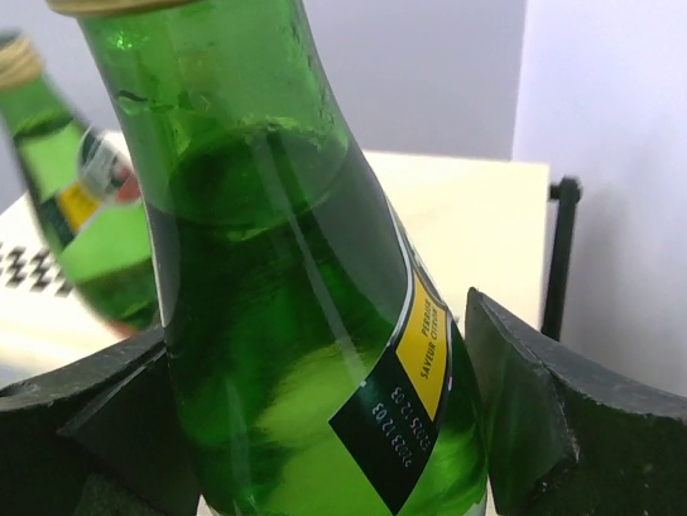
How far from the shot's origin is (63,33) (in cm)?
52.0

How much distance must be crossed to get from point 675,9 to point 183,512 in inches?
14.25

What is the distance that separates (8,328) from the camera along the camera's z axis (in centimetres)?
35.8

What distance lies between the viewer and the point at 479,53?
0.536 metres

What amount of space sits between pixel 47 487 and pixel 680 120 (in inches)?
14.26

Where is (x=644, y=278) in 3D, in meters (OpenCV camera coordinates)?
(0.232, 0.016, 0.370)

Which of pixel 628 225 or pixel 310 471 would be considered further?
pixel 628 225

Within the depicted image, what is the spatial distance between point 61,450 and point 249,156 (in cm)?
4.7

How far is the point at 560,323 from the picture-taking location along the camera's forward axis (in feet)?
1.161

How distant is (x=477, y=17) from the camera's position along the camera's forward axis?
50.7cm

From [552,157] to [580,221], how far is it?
8.2 centimetres

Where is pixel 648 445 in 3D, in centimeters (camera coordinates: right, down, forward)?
(3.1, 1.9, 5.0)

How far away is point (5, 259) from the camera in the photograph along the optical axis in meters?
0.410

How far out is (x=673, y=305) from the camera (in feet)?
1.108

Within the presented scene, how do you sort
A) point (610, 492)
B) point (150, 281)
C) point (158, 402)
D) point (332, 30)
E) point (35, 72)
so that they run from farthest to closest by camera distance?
point (332, 30) → point (150, 281) → point (35, 72) → point (158, 402) → point (610, 492)

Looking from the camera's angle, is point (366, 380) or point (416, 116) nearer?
point (366, 380)

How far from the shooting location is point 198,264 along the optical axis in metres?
0.072

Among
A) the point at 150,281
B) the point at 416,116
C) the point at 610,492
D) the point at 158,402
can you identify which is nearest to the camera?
the point at 610,492

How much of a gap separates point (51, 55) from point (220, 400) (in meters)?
0.587

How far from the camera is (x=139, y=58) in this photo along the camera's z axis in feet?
0.183

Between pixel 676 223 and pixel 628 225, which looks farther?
pixel 628 225

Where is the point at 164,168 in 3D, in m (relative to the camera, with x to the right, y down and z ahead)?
(-0.023, -0.012, 0.066)

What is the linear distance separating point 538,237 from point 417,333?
0.944ft
